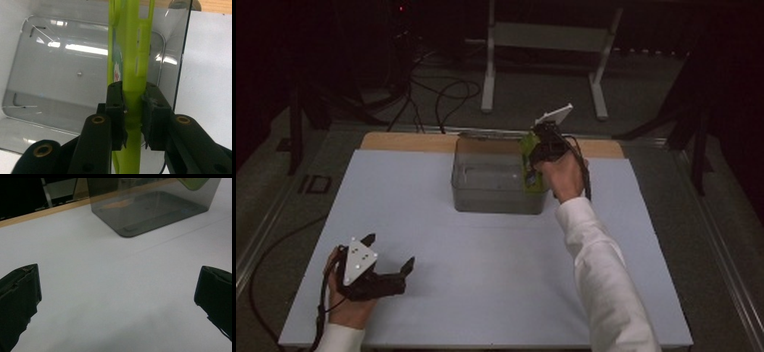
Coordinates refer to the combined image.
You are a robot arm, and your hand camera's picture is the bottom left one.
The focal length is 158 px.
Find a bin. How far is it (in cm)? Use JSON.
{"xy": [152, 207], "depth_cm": 25.9}
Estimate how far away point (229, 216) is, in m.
0.311
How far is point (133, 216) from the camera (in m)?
0.252
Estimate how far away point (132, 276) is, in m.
0.211
